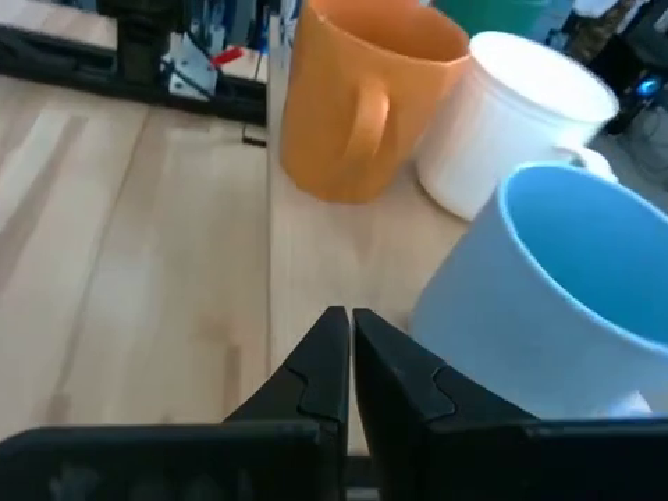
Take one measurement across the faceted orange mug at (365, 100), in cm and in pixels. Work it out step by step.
Real size ≈ 7.6 cm
Endpoints: (288, 89), (434, 110)
Size in the image = √((434 − 288)² + (110 − 89)²) = 148 px
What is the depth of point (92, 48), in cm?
52.7
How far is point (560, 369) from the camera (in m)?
0.144
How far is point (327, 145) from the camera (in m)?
0.235
